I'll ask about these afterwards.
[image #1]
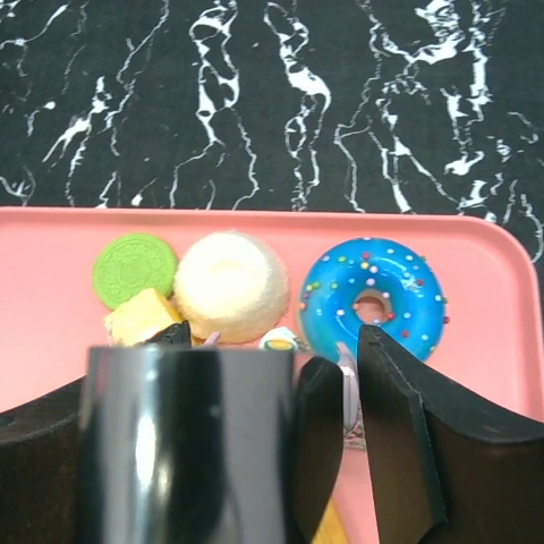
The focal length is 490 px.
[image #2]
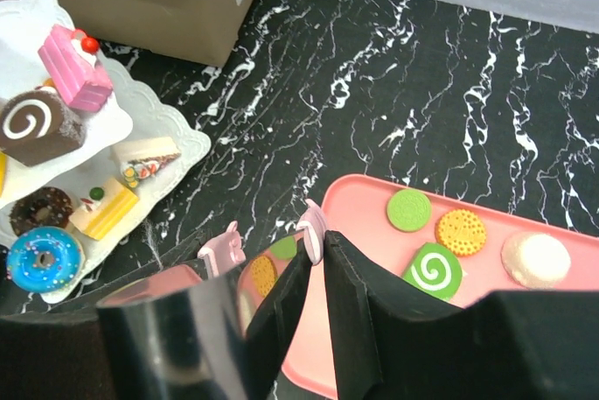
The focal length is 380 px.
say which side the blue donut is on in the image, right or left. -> Left.
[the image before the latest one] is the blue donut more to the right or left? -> Right.
